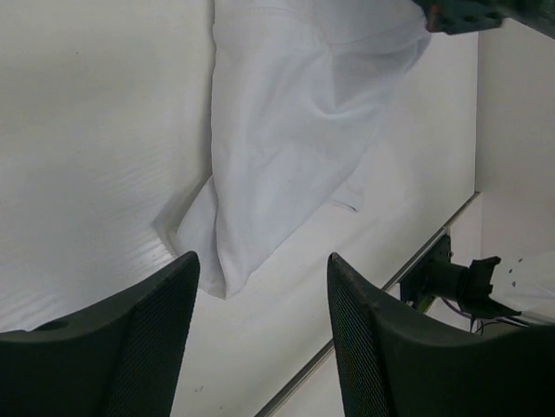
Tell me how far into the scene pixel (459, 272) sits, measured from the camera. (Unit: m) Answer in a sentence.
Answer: Relative to the camera, pixel (459, 272) sits at a depth of 0.590 m.
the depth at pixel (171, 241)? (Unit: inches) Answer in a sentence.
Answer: Pixel (171, 241) sits 11.0 in from the camera.
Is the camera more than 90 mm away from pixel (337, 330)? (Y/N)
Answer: Y
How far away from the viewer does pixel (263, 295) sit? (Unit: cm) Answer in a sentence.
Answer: Measured from the camera, pixel (263, 295) is 36.1 cm away.
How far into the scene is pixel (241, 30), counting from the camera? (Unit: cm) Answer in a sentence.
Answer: Along the camera's viewing axis, pixel (241, 30) is 29.9 cm out.
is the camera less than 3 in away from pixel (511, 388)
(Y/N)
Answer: Y
